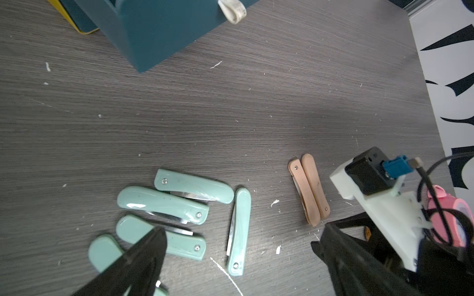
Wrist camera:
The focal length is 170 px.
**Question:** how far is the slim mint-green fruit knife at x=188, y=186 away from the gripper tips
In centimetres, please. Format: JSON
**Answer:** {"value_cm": 12.2}

